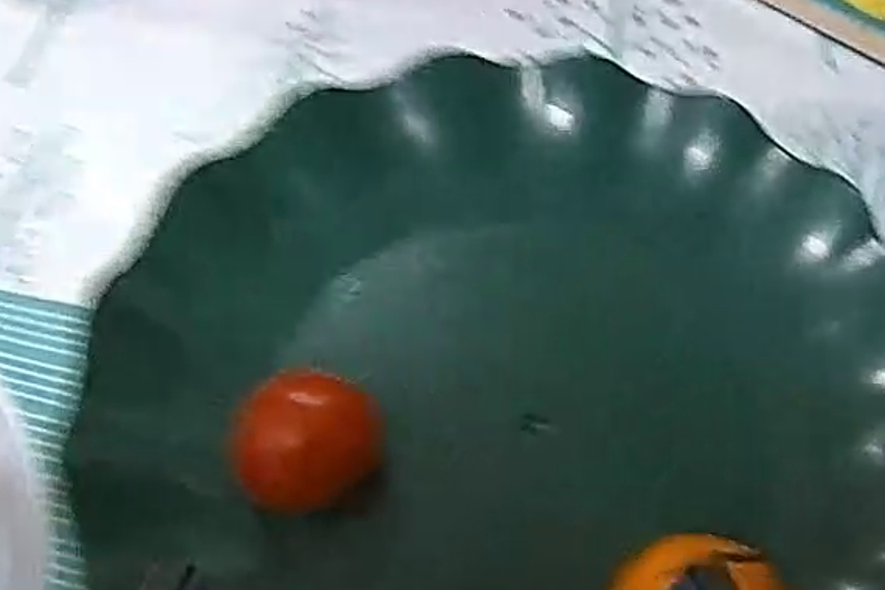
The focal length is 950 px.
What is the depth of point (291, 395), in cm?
22.5
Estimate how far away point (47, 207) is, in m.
0.295
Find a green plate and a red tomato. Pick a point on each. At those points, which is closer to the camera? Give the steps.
Green plate: at (610, 320), depth: about 26.6 cm
Red tomato: at (309, 432), depth: about 21.9 cm
Comparison: 21.9 < 26.6
Closer: red tomato
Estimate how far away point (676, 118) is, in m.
0.284
